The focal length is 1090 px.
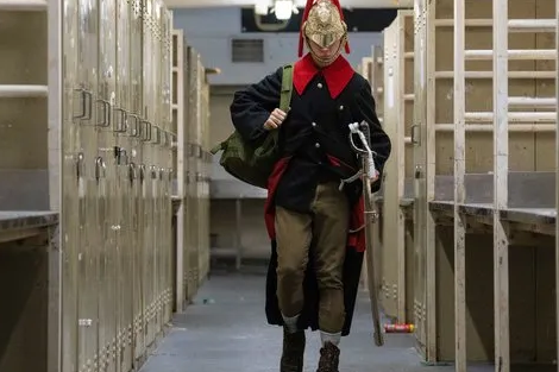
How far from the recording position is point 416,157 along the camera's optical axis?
6.27 metres

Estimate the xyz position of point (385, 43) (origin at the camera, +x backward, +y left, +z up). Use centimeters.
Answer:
(-780, -76, 102)

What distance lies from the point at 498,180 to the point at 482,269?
1.88 metres

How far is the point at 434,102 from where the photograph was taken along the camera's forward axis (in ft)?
18.9

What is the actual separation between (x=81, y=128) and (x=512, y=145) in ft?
8.24

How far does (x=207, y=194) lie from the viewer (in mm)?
11913

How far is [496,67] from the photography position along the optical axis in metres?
4.20

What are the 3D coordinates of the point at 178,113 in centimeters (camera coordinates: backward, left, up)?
(-864, 80, 57)

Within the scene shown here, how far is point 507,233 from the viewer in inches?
163

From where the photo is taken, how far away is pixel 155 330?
677 cm

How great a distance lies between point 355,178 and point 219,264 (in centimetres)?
907

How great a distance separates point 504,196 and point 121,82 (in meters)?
1.91

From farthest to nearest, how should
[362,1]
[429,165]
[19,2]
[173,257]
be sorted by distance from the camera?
1. [362,1]
2. [173,257]
3. [429,165]
4. [19,2]

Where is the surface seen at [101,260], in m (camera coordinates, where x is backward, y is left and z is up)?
(-4.57, 0.74, -0.31)

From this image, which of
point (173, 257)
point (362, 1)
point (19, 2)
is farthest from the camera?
point (362, 1)

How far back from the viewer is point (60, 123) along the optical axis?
3649 millimetres

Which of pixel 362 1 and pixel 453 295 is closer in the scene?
pixel 453 295

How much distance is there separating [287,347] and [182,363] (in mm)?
1124

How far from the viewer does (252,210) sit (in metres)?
14.7

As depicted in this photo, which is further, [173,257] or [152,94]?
[173,257]

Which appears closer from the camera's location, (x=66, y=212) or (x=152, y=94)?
(x=66, y=212)

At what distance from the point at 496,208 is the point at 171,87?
13.7 ft

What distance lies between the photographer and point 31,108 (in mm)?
3714
